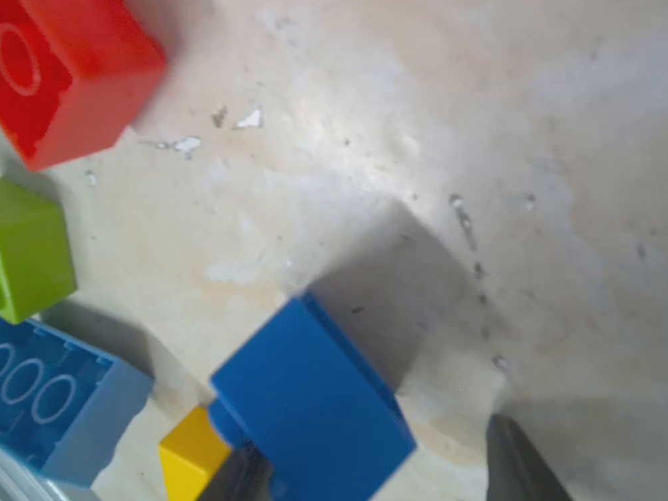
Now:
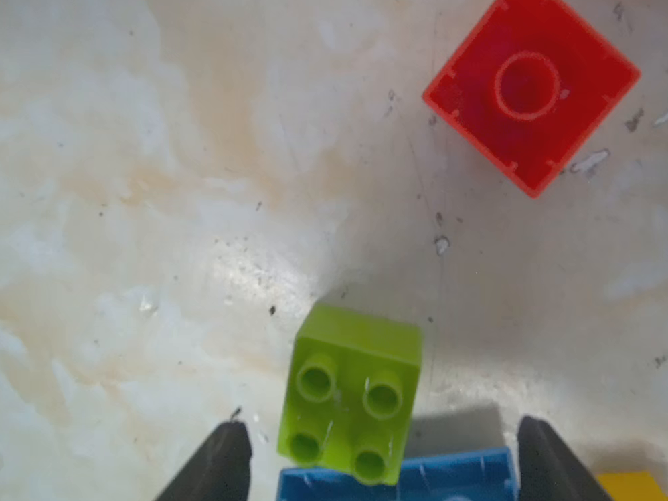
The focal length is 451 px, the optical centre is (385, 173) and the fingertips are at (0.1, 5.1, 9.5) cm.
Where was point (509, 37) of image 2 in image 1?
out of view
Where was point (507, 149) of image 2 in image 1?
[12, 118]
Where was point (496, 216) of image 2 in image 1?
[123, 169]
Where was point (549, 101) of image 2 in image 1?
[33, 82]
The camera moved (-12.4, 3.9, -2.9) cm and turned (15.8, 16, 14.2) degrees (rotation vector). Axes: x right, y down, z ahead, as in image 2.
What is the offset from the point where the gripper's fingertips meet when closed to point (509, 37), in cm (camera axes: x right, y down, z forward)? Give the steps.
Same point in image 1: out of view, so can't triangulate
Depth: about 9.6 cm
Right of the camera: about 2.7 cm
Down from the camera: about -2.7 cm
Offset = (right, down, depth) - fingertips = (2.7, -2.7, 9.6) - (0.1, 5.1, 9.5) = (2.6, -7.8, 0.1) cm
Would the fingertips close on that exact spot? no
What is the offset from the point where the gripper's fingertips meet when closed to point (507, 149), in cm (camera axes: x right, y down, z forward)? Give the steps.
Same point in image 1: (12, 118)
Lens distortion: small
With the camera's turn undone = (12, 118) rotated by (-15.8, -16, -14.2) degrees = (-283, 400)
Shift in x = -283 - 507 = -790 px
Pixels from centre = -283 - 385 = -668 px
Depth = (focal length * move right - pixels from centre * move ahead) / shift = (451 * (-12.4) - (-668) * (-2.9)) / (-790) = (-5592.4 - 1937.2) / (-790) = -7529.6 / (-790) = 9.5 cm
Right of the camera = (x - centre x) * depth / focal length = (507 - 385) * 9.5 / 451 = 2.6 cm
Down from the camera = (y - centre y) * depth / focal length = (149 - 173) * 9.5 / 451 = -0.5 cm
Offset = (right, down, depth) - fingertips = (2.6, -0.5, 9.5) - (0.1, 5.1, 9.5) = (2.5, -5.6, 0.0) cm
Would the fingertips close on that exact spot? no
